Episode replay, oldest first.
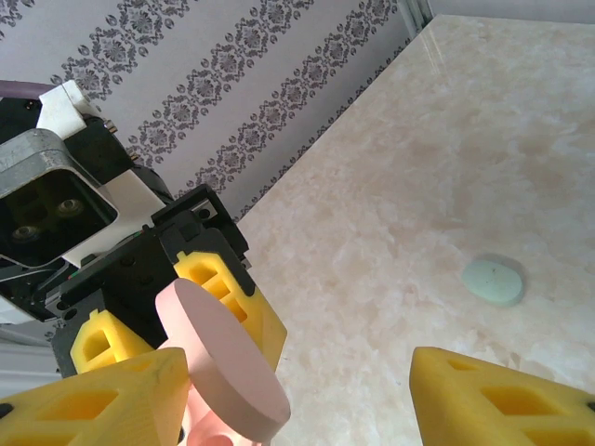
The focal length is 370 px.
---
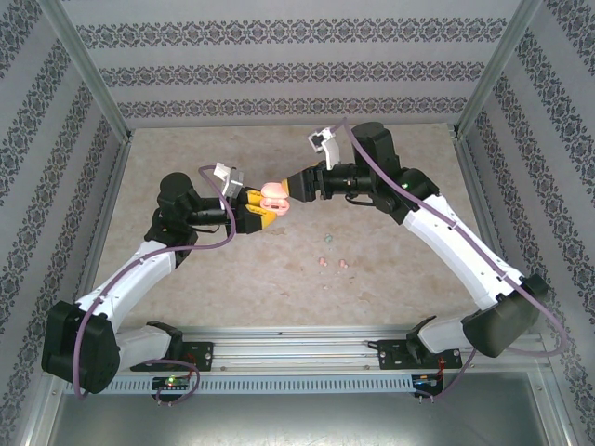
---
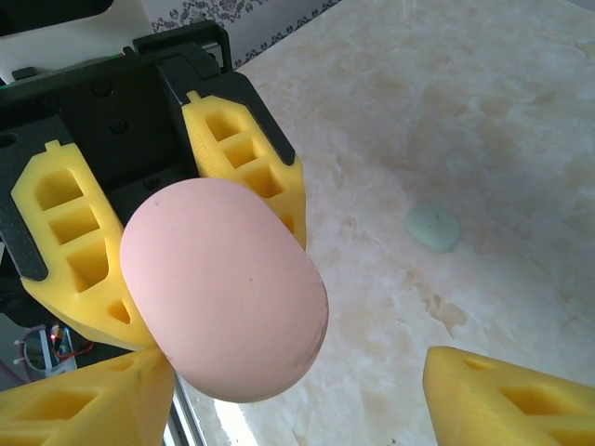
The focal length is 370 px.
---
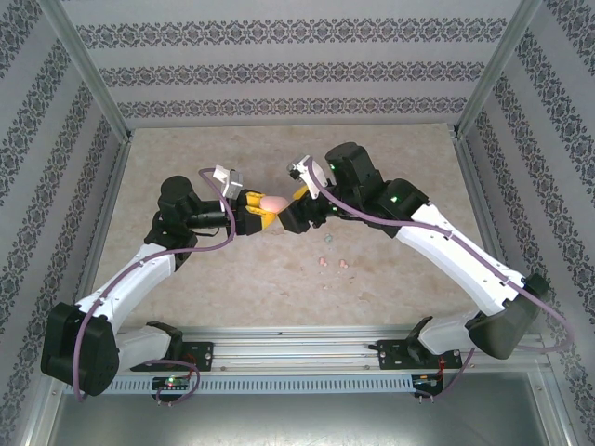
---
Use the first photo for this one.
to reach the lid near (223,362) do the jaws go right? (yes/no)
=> No.
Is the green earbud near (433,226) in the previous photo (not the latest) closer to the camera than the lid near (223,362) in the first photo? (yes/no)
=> No.
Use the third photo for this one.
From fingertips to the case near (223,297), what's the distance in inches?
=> 1.1
